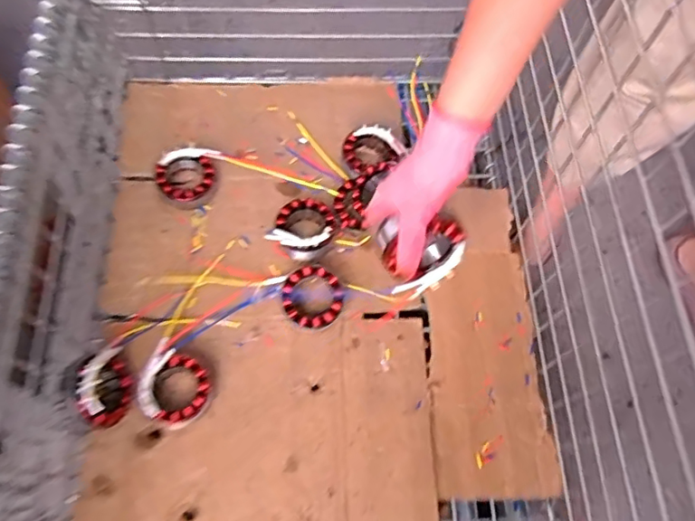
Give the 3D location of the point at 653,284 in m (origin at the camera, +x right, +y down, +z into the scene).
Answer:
(0.268, 0.021, 0.495)

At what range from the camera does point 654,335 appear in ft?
1.585

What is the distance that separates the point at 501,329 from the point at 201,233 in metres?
0.442

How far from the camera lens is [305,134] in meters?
0.885

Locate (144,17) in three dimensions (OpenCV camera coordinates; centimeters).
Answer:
(-28.7, -34.3, 79.9)

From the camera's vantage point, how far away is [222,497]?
2.234 feet

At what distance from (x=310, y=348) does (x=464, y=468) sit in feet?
0.803

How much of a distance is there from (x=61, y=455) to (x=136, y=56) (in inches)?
22.64

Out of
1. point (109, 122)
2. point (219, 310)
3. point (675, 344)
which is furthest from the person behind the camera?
point (109, 122)

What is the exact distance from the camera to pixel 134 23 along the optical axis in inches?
31.75

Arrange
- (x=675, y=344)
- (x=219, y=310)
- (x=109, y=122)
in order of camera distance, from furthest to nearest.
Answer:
(x=109, y=122) > (x=219, y=310) > (x=675, y=344)

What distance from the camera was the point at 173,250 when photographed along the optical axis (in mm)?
798

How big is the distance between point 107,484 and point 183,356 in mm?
169

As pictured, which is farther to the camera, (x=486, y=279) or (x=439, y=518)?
(x=486, y=279)

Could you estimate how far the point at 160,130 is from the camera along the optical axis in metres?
0.870

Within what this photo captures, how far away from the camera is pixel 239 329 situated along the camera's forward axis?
29.81 inches

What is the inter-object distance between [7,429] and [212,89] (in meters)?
0.568

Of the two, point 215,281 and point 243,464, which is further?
point 215,281

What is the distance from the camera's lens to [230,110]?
898 mm

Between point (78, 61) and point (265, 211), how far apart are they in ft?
1.018

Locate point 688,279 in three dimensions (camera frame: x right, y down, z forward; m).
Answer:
(0.269, 0.015, 0.447)

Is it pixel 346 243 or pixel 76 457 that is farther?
pixel 346 243

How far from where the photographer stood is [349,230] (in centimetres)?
80.8
